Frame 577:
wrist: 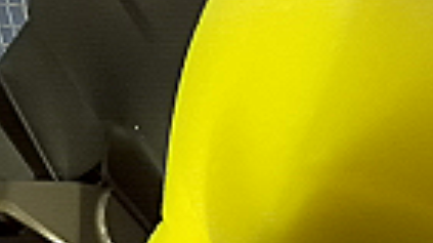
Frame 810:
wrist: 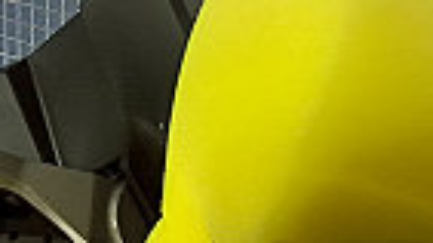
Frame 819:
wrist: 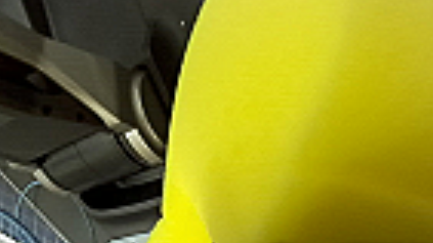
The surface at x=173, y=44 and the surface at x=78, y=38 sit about 19.2 centimetres from each other.
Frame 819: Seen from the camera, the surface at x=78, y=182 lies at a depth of 31.1 centimetres.
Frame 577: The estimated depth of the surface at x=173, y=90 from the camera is 29.0 centimetres.
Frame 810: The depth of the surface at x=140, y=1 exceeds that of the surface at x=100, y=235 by 4.5 centimetres.
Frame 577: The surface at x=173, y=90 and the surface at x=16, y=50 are 29.8 centimetres apart.
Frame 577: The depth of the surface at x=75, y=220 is 27.8 centimetres.
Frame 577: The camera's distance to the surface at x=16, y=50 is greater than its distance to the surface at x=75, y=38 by 9.4 centimetres.
